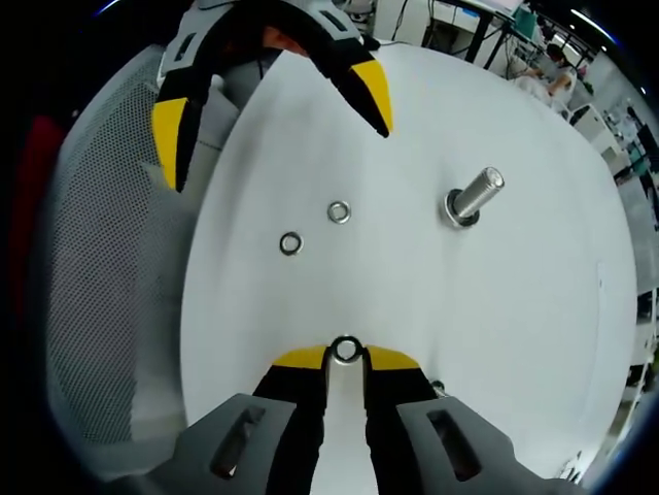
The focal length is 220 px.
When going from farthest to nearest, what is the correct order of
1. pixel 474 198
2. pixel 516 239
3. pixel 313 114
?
1. pixel 313 114
2. pixel 516 239
3. pixel 474 198

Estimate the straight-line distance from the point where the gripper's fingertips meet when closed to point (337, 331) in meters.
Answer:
0.03

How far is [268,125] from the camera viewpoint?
0.20 meters

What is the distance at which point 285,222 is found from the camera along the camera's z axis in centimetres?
17.3

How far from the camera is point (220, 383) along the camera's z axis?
0.455 ft

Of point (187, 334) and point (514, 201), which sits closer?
point (187, 334)

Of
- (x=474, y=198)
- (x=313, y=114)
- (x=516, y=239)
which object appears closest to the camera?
(x=474, y=198)

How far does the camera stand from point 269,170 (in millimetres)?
186

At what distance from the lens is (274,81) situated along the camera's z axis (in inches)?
9.06

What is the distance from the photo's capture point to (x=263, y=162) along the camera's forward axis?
189 millimetres

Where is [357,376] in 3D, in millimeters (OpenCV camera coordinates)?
(15, 92, 142)

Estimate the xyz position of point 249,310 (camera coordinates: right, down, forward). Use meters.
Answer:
(-0.067, 0.045, 0.155)

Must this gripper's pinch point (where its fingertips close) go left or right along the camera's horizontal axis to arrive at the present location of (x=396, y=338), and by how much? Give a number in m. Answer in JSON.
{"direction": "right", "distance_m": 0.041}

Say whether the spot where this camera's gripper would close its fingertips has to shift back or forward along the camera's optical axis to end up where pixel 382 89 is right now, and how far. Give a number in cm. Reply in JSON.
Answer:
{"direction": "back", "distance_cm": 3.0}

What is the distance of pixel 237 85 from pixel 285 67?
0.53m

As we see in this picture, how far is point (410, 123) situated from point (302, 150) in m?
0.12

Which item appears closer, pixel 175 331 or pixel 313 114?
pixel 175 331

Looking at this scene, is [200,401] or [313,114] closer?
[200,401]

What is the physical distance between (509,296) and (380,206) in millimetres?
149

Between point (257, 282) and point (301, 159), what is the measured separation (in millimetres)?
116

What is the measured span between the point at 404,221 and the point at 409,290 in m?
0.06

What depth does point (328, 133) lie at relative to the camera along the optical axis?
0.20 meters

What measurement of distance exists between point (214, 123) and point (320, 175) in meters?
0.15

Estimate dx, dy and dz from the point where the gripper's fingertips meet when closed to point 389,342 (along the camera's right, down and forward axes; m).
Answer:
(0.035, 0.005, 0.023)

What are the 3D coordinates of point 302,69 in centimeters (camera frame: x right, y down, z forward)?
(-5.1, -27.1, 23.8)

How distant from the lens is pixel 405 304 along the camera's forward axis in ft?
0.51

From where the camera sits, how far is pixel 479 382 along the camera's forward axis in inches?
5.35
